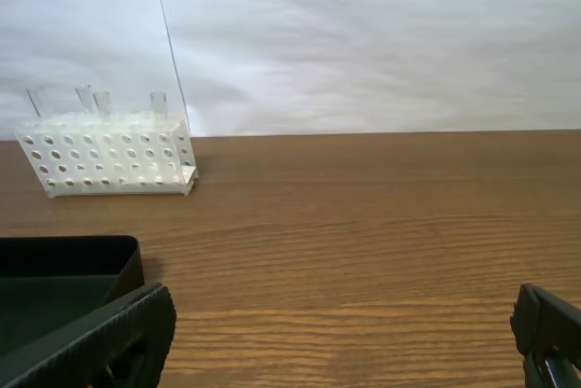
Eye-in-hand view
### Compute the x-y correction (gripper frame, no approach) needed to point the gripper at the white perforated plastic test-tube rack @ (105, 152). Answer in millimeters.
left 293 / down 79

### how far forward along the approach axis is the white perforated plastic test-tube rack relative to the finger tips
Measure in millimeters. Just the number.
321

